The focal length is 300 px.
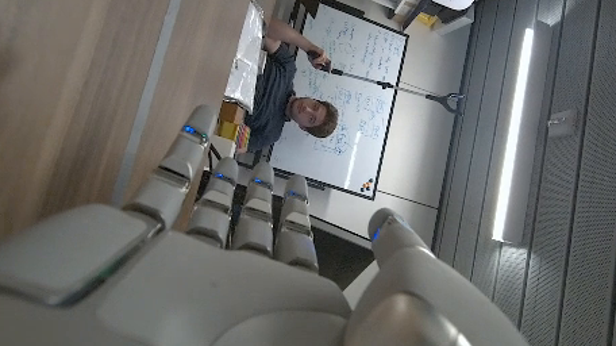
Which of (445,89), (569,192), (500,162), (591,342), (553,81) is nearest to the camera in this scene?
(591,342)

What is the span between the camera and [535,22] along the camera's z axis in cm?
202.9

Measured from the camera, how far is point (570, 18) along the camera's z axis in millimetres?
1848

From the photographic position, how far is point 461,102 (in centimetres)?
246.9

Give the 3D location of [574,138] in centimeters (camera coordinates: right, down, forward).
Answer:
(146.7, -17.3, 163.0)

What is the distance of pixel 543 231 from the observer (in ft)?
5.484

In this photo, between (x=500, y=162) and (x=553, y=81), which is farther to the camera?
(x=500, y=162)

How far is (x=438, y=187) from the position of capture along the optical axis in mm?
2382

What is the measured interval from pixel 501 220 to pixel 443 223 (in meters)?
0.474

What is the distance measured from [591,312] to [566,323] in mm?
132

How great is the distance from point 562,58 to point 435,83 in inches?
32.68

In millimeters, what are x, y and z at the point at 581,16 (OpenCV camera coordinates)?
(1624, -852, 1777)

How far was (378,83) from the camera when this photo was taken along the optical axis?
2.105 metres

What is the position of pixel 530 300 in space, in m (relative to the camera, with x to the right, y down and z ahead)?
(1.253, 0.666, 1.650)

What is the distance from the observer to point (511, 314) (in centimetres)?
175.3

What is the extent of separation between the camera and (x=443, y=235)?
92.30 inches

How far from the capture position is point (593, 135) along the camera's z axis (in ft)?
5.008

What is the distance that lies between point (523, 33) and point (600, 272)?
1547 millimetres

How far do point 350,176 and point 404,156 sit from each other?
0.605 m

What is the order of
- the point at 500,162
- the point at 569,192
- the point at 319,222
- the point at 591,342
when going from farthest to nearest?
the point at 500,162 > the point at 569,192 > the point at 591,342 > the point at 319,222

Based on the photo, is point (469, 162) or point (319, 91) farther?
point (469, 162)

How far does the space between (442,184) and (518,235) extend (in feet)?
2.134

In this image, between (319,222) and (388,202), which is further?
(388,202)
